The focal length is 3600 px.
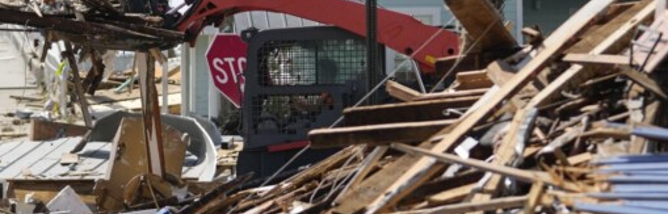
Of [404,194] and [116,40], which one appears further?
[116,40]

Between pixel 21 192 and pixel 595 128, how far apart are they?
24.0 meters

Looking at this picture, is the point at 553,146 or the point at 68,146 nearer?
the point at 553,146

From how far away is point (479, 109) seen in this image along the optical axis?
56.7 feet

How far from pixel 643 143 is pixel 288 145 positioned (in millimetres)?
16496

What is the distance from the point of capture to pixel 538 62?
17.6m

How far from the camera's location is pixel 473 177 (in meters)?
16.6

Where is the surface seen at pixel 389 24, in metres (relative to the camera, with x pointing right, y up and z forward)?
(0.52, 0.78, 34.04)

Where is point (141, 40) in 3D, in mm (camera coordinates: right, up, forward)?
(-1724, 599, 32147)

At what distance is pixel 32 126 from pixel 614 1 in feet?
120

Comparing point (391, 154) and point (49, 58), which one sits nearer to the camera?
point (391, 154)

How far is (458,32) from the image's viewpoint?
3491cm

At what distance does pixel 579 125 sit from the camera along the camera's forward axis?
53.6 feet

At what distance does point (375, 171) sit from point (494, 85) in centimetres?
84

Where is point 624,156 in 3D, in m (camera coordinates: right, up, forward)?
(1.20, -0.21, 14.93)

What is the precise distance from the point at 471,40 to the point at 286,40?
38.5 ft

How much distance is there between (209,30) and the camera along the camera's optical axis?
70913 mm

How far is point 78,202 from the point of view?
36413mm

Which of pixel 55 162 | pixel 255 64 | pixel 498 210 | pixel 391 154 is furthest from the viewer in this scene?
pixel 55 162

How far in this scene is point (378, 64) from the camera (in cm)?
3041

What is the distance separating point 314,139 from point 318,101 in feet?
47.8

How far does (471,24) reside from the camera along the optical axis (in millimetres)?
19889

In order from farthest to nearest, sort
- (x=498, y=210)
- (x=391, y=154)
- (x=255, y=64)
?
(x=255, y=64)
(x=391, y=154)
(x=498, y=210)
